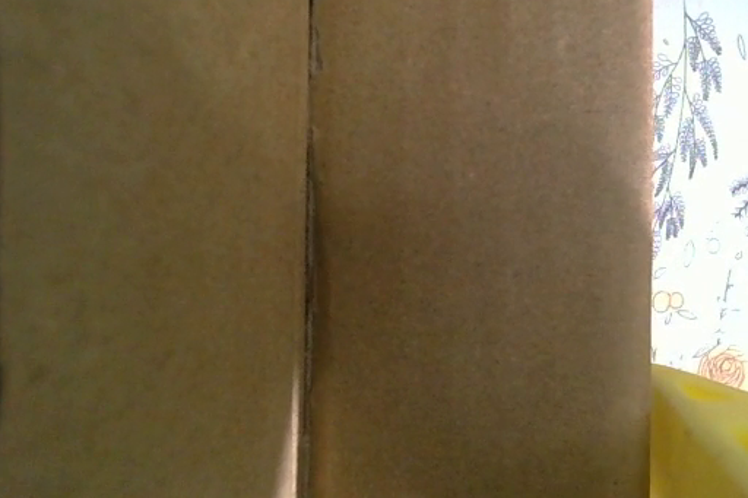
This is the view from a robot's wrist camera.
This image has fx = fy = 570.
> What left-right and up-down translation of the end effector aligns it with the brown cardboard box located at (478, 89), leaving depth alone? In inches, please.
Needs 0.1 inches to the right and 2.0 inches up to point at the brown cardboard box located at (478, 89).
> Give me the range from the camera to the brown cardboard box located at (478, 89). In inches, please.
The brown cardboard box located at (478, 89) sits about 2.8 inches away.
